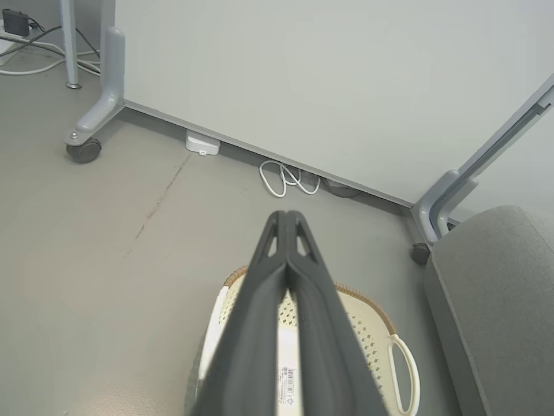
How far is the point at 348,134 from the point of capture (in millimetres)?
752

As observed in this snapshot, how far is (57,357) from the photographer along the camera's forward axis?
40.9 centimetres

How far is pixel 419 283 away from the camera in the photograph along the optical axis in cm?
78.2

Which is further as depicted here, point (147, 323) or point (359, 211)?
point (359, 211)

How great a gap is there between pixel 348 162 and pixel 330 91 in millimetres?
223

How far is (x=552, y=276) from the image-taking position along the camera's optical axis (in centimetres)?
42.8

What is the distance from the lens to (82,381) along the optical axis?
0.40m

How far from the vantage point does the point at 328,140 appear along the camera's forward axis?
0.77 metres

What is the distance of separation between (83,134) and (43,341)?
41.8 cm

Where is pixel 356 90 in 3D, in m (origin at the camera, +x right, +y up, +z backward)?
(0.196, 0.287, -0.664)

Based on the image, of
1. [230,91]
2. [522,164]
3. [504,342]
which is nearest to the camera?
[504,342]

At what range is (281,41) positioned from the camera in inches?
23.84

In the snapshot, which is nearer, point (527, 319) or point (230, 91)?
point (527, 319)

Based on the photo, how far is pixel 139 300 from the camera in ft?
1.64

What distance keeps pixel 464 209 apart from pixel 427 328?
456 millimetres

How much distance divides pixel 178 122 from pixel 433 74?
2.145ft

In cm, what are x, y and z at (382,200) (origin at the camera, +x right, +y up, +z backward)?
(38.8, 2.7, -100.3)

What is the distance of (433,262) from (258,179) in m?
0.52

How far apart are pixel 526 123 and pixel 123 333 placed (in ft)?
3.35

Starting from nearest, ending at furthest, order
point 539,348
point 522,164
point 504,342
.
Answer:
1. point 539,348
2. point 504,342
3. point 522,164

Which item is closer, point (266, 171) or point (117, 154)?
point (117, 154)

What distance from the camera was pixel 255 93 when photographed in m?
0.69

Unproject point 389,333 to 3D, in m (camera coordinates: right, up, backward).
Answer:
(0.182, -0.202, -0.447)
